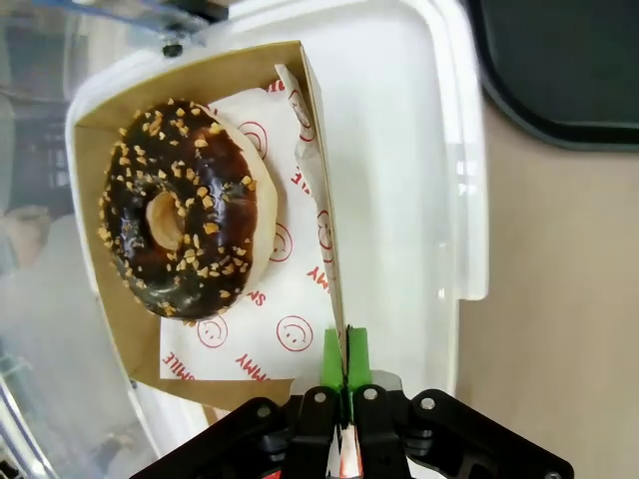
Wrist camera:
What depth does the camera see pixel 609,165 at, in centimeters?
16.0 cm

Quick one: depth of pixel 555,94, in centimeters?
15.6 cm

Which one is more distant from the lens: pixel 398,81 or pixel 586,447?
pixel 586,447

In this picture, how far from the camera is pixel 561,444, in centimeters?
21.2 cm

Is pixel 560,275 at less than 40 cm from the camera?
yes

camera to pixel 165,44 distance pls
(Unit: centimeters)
16.1 cm

